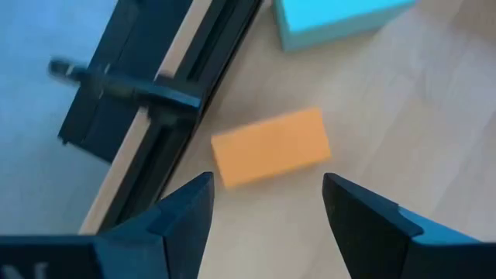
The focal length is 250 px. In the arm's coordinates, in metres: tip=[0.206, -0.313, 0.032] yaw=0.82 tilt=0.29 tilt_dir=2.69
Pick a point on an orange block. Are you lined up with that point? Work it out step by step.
Orange block: at (270, 147)
Going straight down, the gripper lands at: (272, 170)
Gap right in the image: about 0.000 m
Gap up in the image: about 0.012 m
Image right, in the arm's axes = (cos(yaw), sin(yaw)) = (cos(0.82), sin(0.82)) = (0.682, 0.731)
Image up, in the arm's axes = (-sin(yaw), cos(yaw)) = (-0.731, 0.682)
Move = gap right * image right + gap up * image up = 0.000 * (0.682, 0.731) + 0.012 * (-0.731, 0.682) = (-0.009, 0.008) m
New position = tip + move = (0.206, -0.313) + (-0.009, 0.008) = (0.197, -0.305) m
Length of the move = sqrt((-0.009)^2 + 0.008^2) = 0.012 m
Lined up (within 0.02 m)? 0.012 < 0.02, so yes
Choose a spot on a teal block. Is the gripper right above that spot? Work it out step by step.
Teal block: at (333, 19)
Going straight down, the gripper lands at: (272, 170)
Gap right in the image: about 0.027 m
Gap up in the image: about 0.072 m
Image right, in the arm's axes = (cos(yaw), sin(yaw)) = (cos(0.82), sin(0.82)) = (0.682, 0.731)
Image up, in the arm's axes = (-sin(yaw), cos(yaw)) = (-0.731, 0.682)
Move = gap right * image right + gap up * image up = 0.027 * (0.682, 0.731) + 0.072 * (-0.731, 0.682) = (-0.034, 0.069) m
New position = tip + move = (0.206, -0.313) + (-0.034, 0.069) = (0.172, -0.244) m
Length of the move = sqrt((-0.034)^2 + 0.069^2) = 0.077 m
Lined up (within 0.02 m)? 0.077 >= 0.02, so no
